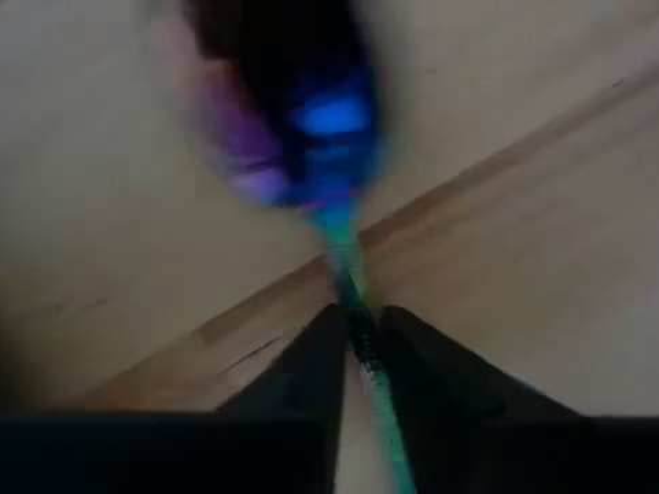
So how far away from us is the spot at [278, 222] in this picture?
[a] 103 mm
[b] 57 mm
[a] 103 mm
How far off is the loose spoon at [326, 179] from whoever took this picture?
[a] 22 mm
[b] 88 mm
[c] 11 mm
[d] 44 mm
[b] 88 mm
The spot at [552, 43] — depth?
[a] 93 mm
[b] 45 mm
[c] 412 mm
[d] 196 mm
[a] 93 mm
